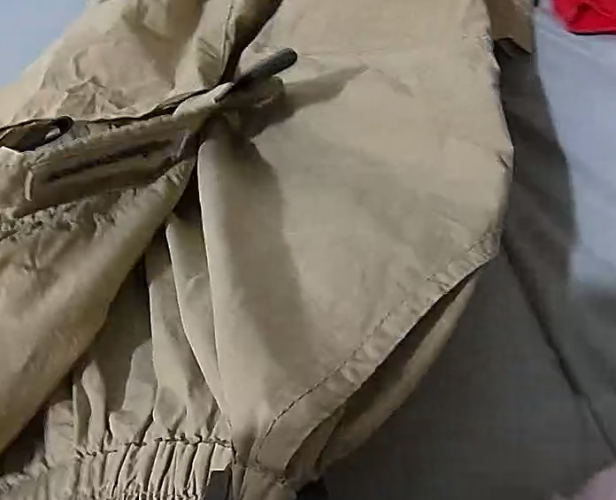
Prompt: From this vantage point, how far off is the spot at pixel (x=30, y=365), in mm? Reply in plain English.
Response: In this image, the depth of the spot at pixel (x=30, y=365) is roughly 184 millimeters.

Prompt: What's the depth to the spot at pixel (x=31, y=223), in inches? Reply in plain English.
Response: The camera is separated from the spot at pixel (x=31, y=223) by 8.2 inches.

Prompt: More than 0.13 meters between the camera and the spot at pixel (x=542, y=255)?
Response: yes

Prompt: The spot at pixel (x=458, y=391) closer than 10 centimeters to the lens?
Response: no

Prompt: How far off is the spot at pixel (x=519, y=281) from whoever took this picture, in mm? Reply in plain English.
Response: Measured from the camera, the spot at pixel (x=519, y=281) is 279 millimeters away.

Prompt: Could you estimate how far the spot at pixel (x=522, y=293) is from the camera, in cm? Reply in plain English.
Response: The spot at pixel (x=522, y=293) has a depth from the camera of 27.6 centimeters.

